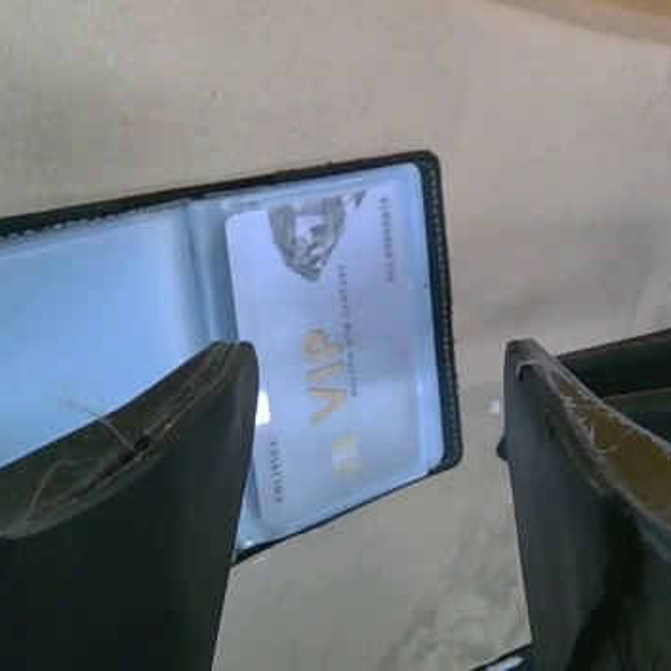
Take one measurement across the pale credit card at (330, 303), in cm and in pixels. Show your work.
Real size ≈ 9.1 cm
Endpoints: (319, 196), (352, 503)
Size in pixels = √((352 − 319)² + (503 − 196)²) = 309 px
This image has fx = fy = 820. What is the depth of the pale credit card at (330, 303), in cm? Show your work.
Distance = focal length × real size / size in pixels = 820 × 9.1 / 309 = 24.1 cm
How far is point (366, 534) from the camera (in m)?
0.256
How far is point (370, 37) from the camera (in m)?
0.241
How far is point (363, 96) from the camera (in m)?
0.241
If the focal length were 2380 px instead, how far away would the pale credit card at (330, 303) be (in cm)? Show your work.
Distance = focal length × real size / size in pixels = 2380 × 9.1 / 309 = 70.1 cm
